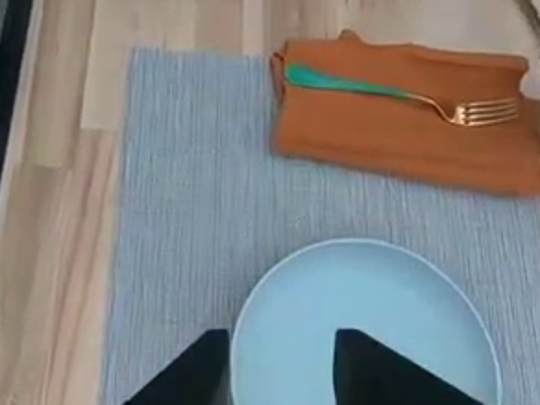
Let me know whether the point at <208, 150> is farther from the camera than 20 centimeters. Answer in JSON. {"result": true}
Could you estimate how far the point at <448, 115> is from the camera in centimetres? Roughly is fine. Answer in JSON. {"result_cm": 53}
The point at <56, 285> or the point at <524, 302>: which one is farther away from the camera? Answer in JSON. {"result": "point at <524, 302>"}
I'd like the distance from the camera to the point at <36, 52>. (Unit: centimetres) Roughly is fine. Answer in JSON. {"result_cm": 49}
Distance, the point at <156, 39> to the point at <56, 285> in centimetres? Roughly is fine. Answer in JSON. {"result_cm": 23}
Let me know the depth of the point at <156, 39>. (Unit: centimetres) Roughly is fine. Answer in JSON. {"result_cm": 53}
